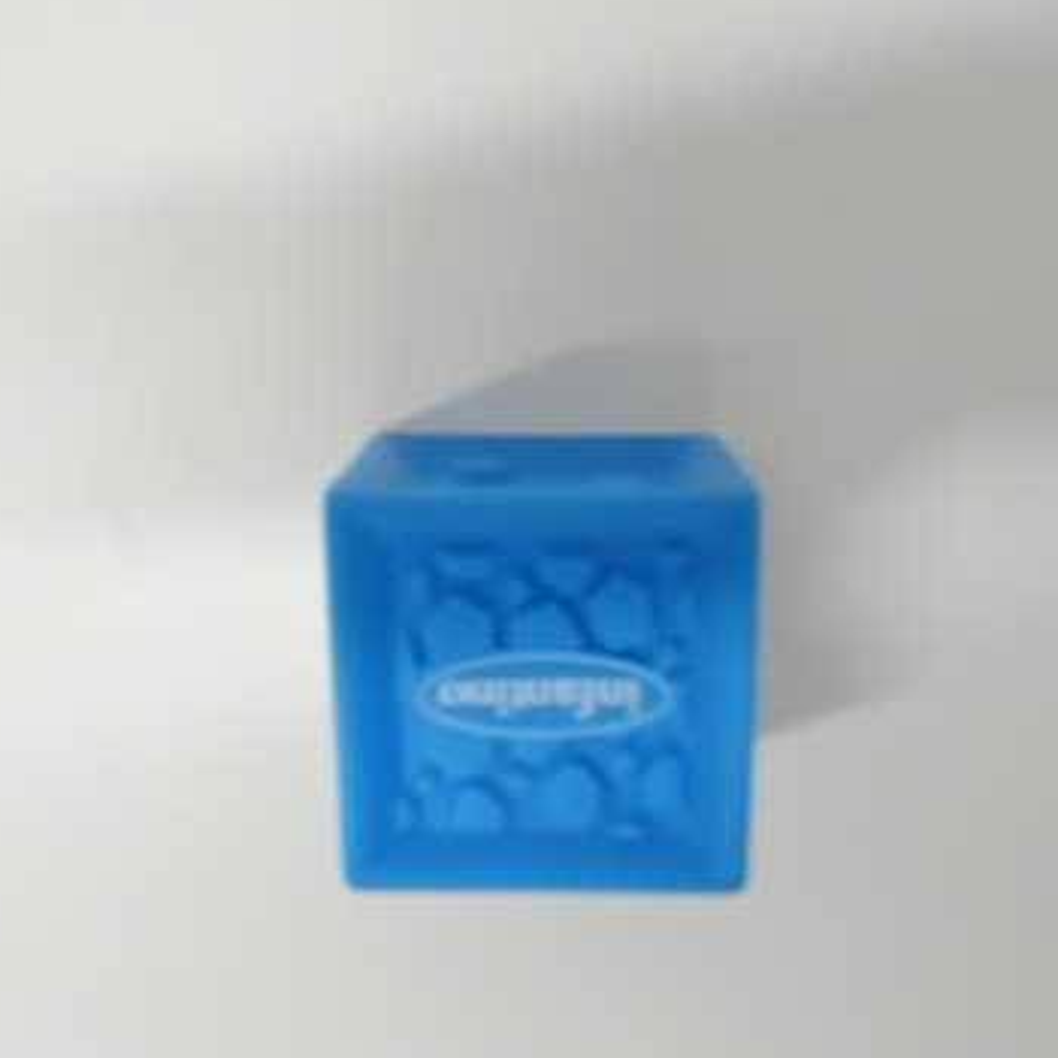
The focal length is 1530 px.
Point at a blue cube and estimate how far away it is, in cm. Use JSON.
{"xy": [542, 593], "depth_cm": 19.1}
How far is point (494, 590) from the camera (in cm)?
19.1
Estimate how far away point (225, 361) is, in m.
0.231
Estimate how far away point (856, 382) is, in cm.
23.1
